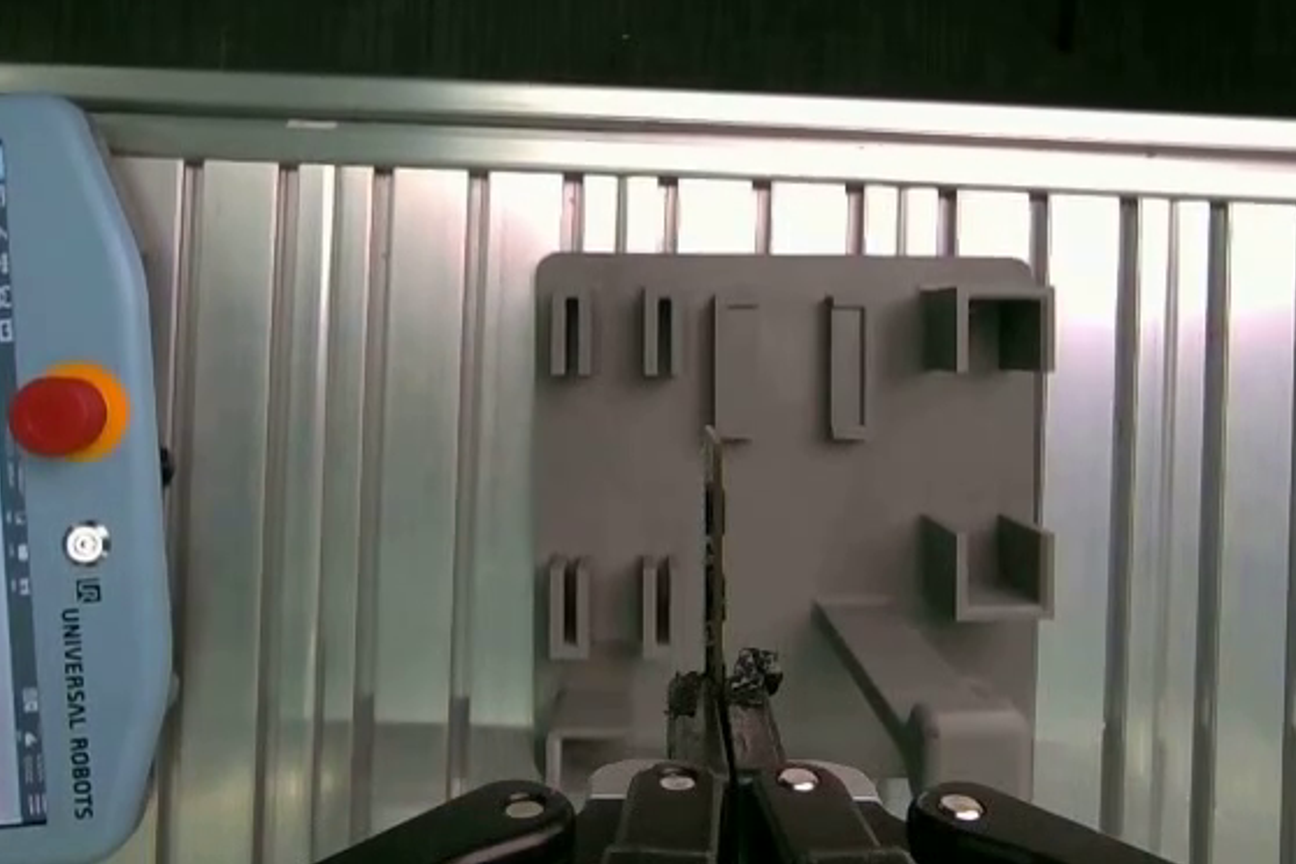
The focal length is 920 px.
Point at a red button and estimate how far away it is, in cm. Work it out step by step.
Location: (59, 412)
Opposite edges: (58, 377), (58, 456)
Apparent size = 456 − 377 = 79 px
True size ≈ 2.8 cm
Distance from the camera = focal length × true size ÷ apparent size = 920 × 2.8 ÷ 79 = 32.6 cm
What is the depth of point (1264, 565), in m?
0.387
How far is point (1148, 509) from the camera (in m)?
0.386
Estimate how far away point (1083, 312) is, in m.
0.387
